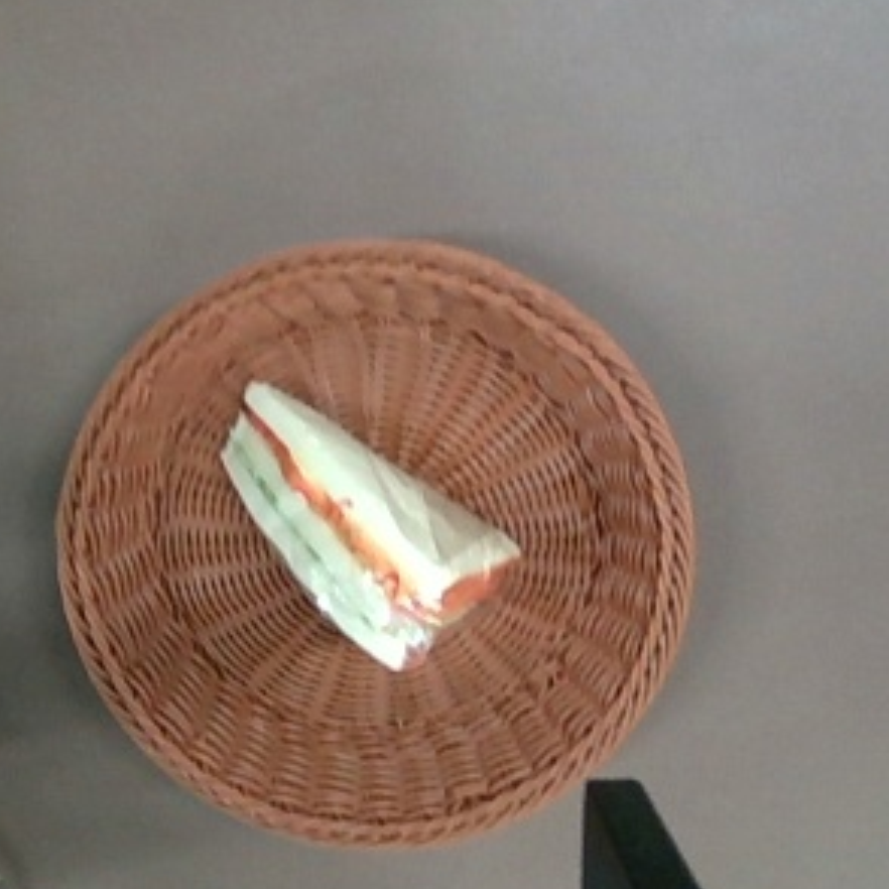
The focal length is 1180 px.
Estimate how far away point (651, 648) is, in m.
0.551
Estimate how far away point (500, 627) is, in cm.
59.5
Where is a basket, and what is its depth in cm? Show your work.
Location: (179, 666)
Edge pixels: (58, 544), (700, 544)
Apparent span = 700 - 58 = 642 px
Physical span ≈ 29.7 cm
Depth = focal length * physical span / apparent span = 1180 * 29.7 / 642 = 54.6 cm
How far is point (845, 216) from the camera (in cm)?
56.3
